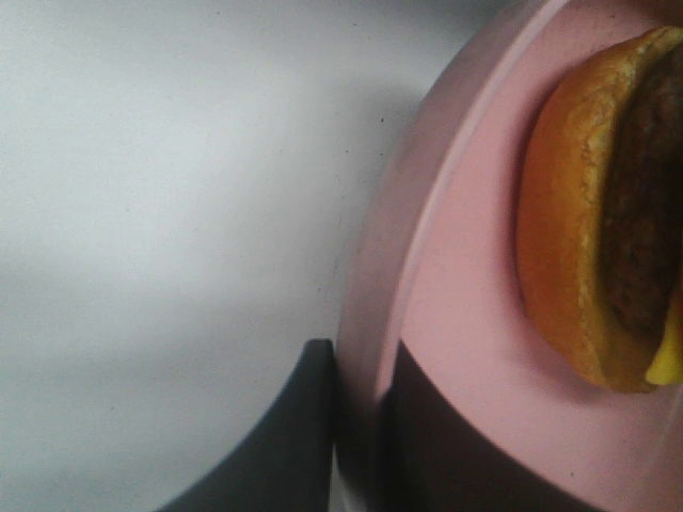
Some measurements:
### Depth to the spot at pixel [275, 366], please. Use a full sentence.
The spot at pixel [275, 366] is at a depth of 221 millimetres.

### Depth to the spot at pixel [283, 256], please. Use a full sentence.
The spot at pixel [283, 256] is at a depth of 212 millimetres.

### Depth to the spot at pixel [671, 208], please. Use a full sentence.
The spot at pixel [671, 208] is at a depth of 118 millimetres.

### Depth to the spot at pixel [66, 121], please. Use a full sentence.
The spot at pixel [66, 121] is at a depth of 155 millimetres.

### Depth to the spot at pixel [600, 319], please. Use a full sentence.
The spot at pixel [600, 319] is at a depth of 132 millimetres.

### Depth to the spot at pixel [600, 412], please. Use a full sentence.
The spot at pixel [600, 412] is at a depth of 168 millimetres.

